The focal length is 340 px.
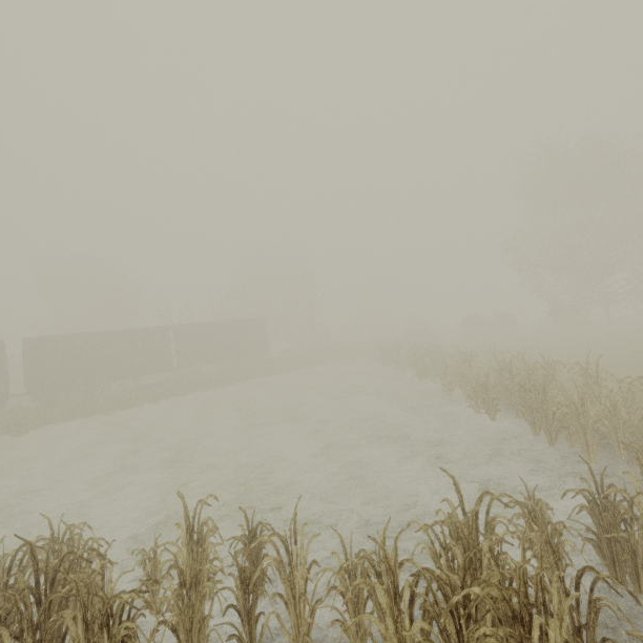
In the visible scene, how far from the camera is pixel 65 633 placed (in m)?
3.76

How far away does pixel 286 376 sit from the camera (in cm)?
3079

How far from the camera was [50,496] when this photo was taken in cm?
1084

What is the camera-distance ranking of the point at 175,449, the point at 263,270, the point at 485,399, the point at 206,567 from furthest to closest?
the point at 263,270 → the point at 175,449 → the point at 485,399 → the point at 206,567

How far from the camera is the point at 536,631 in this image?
2393mm

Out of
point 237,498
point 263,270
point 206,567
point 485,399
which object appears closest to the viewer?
point 206,567

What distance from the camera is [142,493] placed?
1023 cm

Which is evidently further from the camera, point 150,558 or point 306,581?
point 150,558

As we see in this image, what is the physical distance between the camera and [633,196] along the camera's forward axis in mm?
27482

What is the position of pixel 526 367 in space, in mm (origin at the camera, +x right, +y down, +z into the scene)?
(6758, 1510, 11023)

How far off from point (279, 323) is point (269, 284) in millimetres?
6036

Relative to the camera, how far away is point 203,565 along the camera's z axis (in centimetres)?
394

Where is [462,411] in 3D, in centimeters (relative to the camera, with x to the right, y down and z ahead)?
(548, 349, 1303)

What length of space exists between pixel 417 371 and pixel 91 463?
16.1 meters

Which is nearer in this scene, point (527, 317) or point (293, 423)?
point (293, 423)

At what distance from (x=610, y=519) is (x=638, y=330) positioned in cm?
3022

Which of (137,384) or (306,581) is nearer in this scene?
(306,581)

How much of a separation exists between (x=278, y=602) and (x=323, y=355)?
3001 centimetres
